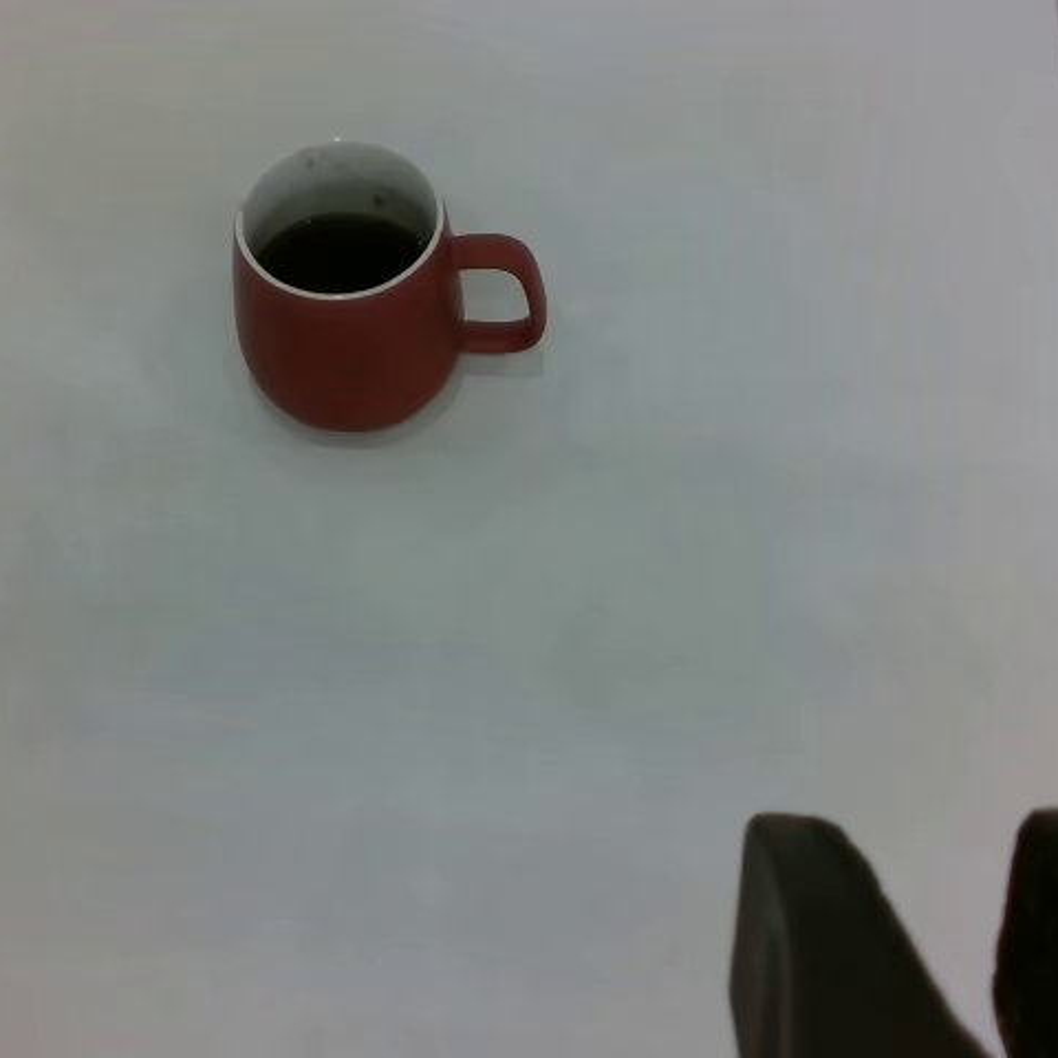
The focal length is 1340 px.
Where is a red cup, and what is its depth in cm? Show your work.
Position in the image: (347, 362)
Edge pixels: (299, 153), (437, 393)
Span in pixels = √((437 − 299)² + (393 − 153)²) = 277 px
True span ≈ 11.1 cm
Distance from the camera = focal length × true span / span in pixels = 1340 × 11.1 / 277 = 53.7 cm
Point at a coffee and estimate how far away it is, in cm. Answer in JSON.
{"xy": [333, 252], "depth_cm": 55.2}
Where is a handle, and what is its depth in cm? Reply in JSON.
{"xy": [474, 252], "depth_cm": 52.7}
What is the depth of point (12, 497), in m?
0.558
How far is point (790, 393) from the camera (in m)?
0.578
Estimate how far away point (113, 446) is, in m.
0.570
